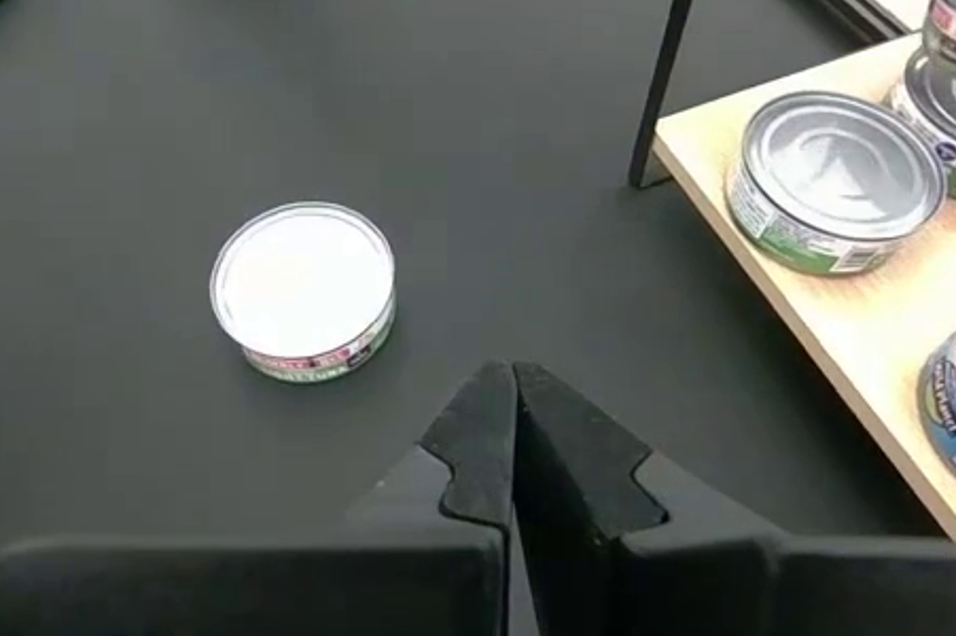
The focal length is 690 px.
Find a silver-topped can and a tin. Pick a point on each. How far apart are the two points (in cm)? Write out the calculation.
Silver-topped can: at (836, 189), depth ≈ 29.7 cm
Tin: at (304, 272), depth ≈ 32.9 cm
Difference in the image plane ≈ 24.1 cm
Depth difference = 32.9 - 29.7 = 3.2 cm
Straight-line distance = sqrt(difference in the image plane^2 + depth difference^2) = sqrt(24.1^2 + 3.2^2) = 24.3 cm
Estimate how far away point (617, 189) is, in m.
0.396
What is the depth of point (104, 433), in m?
0.317
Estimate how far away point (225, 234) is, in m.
0.377
